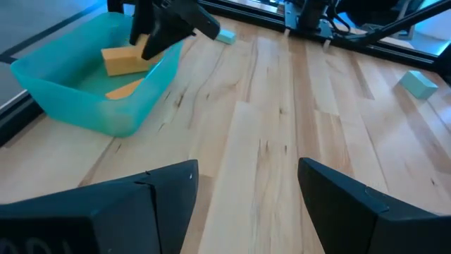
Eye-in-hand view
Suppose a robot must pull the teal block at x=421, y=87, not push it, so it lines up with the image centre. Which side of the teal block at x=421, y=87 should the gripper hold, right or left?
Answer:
Left.
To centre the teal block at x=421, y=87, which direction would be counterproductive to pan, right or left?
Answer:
Left.
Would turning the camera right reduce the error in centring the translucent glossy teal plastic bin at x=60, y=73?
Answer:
No.
